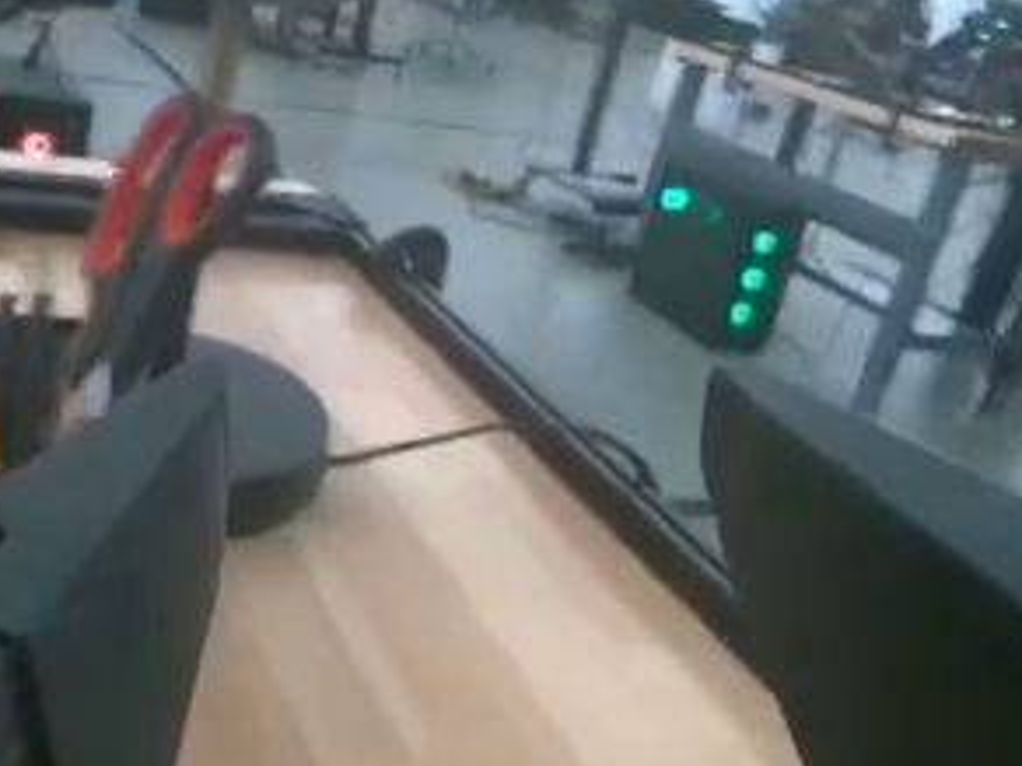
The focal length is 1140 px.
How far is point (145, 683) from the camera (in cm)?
8.0
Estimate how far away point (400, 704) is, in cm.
37.6
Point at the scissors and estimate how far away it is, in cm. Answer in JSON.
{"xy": [173, 208], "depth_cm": 34.7}
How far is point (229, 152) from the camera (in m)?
0.35
